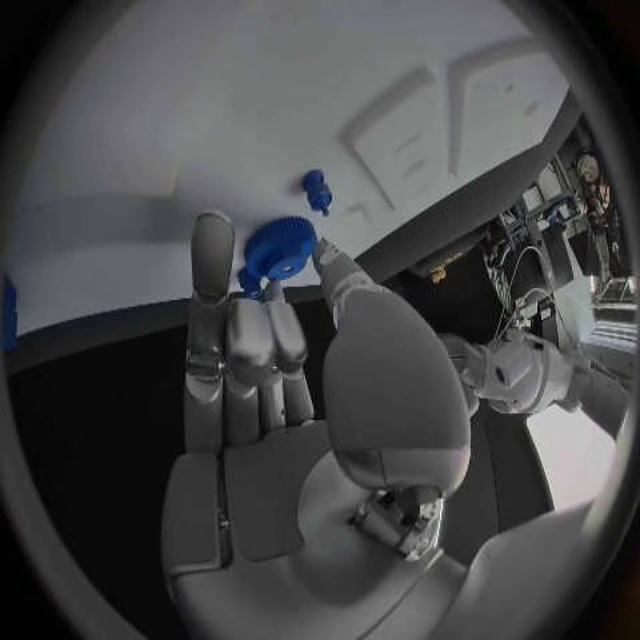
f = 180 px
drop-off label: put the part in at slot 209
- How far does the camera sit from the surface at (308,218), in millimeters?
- Around 125 millimetres.
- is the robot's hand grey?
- yes, the hand is grey.
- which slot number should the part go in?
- it should go in slot 209.
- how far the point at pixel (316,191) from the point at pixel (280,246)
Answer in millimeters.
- 43 millimetres
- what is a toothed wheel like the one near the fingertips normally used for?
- passing on turning motion
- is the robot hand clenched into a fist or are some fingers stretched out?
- some of its fingers are stretched out, so it's not a fist.
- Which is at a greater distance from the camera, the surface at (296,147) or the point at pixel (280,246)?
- I think the point at pixel (280,246).
